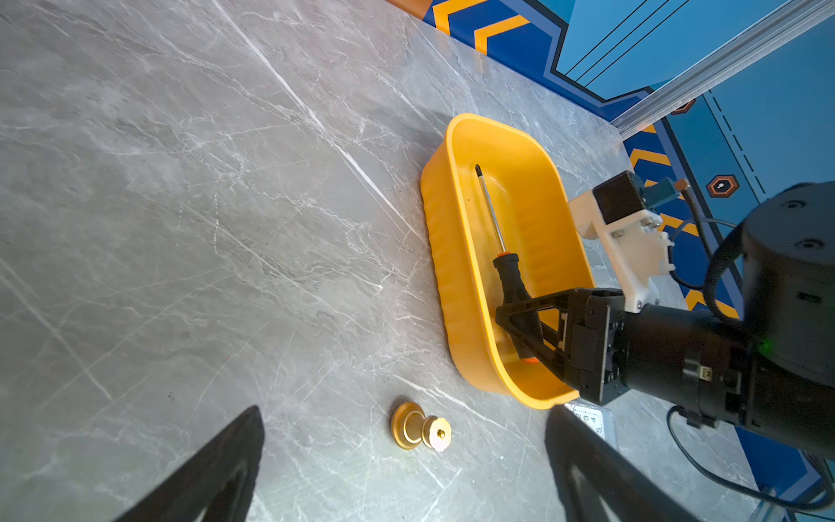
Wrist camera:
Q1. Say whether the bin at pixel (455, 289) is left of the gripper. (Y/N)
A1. N

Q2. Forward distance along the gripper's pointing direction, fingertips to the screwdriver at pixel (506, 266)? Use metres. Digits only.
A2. 0.191

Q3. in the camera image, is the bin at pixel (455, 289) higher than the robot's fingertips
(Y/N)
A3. Y

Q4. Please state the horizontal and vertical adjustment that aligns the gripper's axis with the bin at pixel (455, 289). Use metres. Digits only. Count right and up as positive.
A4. [0.041, -0.045]

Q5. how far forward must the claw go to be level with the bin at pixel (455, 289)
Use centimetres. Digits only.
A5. 14.4

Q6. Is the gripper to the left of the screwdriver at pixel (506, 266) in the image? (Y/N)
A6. Y

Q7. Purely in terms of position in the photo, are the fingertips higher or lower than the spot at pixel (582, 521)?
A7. higher

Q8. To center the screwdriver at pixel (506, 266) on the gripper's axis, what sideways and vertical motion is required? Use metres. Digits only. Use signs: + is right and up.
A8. [0.098, -0.050]

